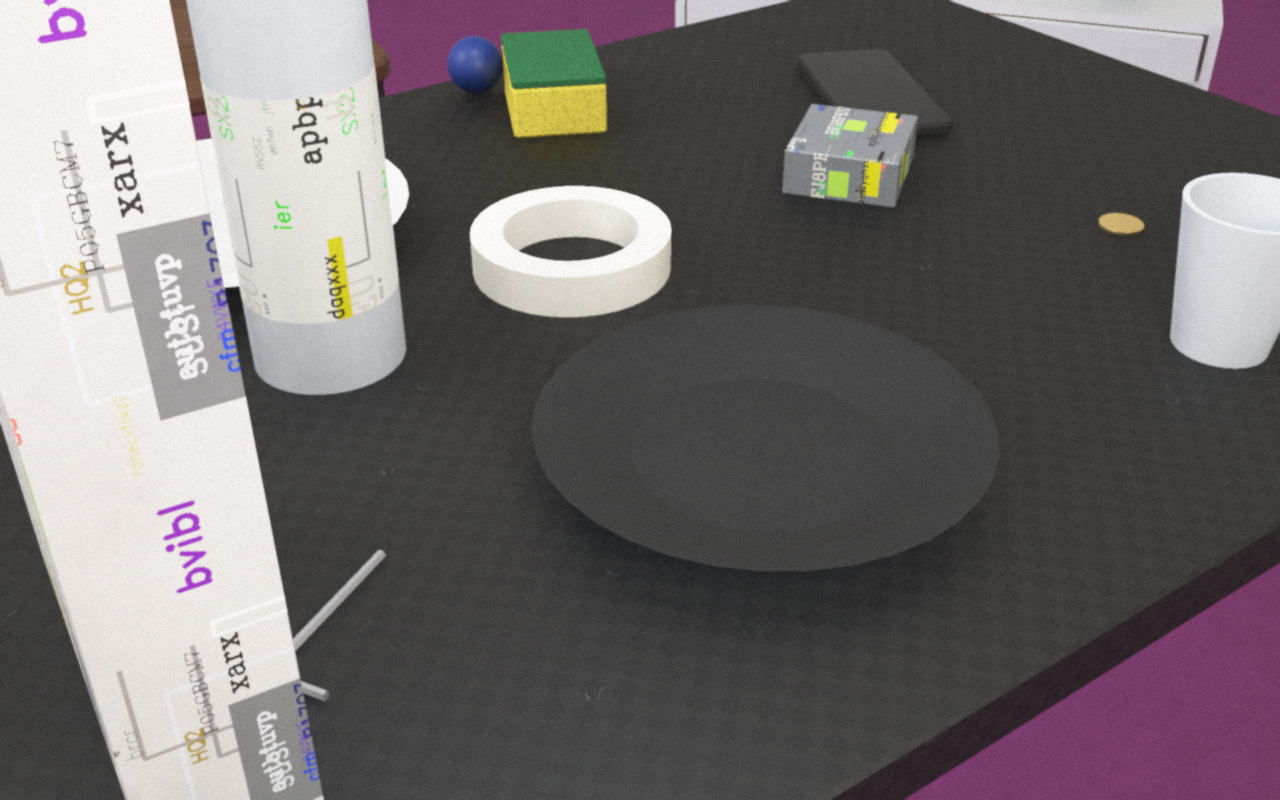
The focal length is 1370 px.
### Tell me the distance from the viewpoint to the ball located at (475, 64). Reply in plain English.
96.9 centimetres, roughly.

### In this picture, how far from the camera is the phone located at (873, 86)? Reply in plain English.
Roughly 98.4 centimetres from the viewpoint.

### Which object lies further away from the lens, the surface at (378, 191) or the coin located at (1121, 224)? Reply in plain English.
That would be the coin located at (1121, 224).

